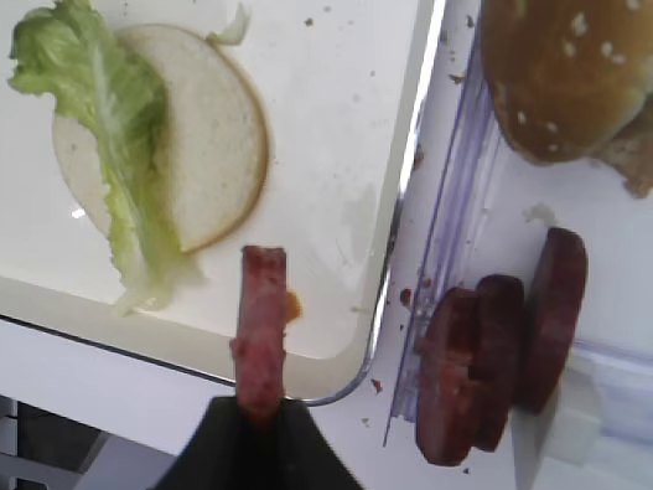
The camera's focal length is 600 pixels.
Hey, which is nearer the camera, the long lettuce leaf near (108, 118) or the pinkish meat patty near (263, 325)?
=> the pinkish meat patty
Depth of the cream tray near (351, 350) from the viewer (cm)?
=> 25.1 cm
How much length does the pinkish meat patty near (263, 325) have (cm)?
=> 3.6 cm
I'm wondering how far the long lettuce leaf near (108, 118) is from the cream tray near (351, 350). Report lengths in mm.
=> 131 mm
